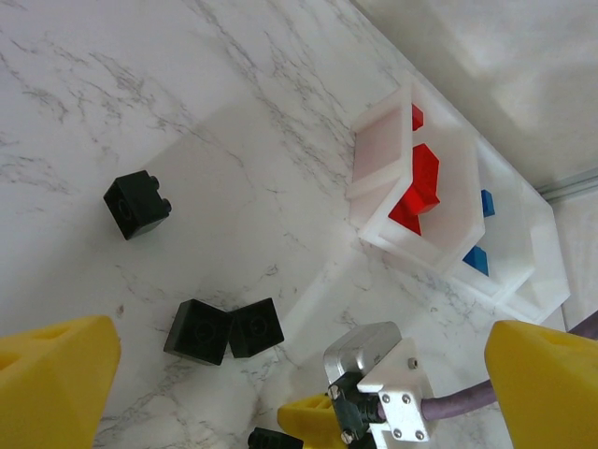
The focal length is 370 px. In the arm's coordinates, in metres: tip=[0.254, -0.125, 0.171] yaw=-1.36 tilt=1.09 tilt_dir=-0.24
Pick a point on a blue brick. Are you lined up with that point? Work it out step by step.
Blue brick: pixel (476, 257)
Going straight down, the gripper lands at: (121, 357)
Error right in the image ~ 0.380 m
Error up in the image ~ 0.132 m
Image right, in the arm's axes = (cos(yaw), sin(yaw)) = (cos(-1.36), sin(-1.36)) = (0.209, -0.978)
Image up, in the arm's axes = (-sin(yaw), cos(yaw)) = (0.978, 0.209)
Move = error right * image right + error up * image up = 0.380 * (0.209, -0.978) + 0.132 * (0.978, 0.209) = (0.209, -0.344) m
Goal = tip + move = (0.254, -0.125) + (0.209, -0.344) = (0.463, -0.469) m
Length of the move = sqrt(0.209**2 + (-0.344)**2) = 0.403 m
Lined up (within 0.02 m)? 0.403 >= 0.02, so no
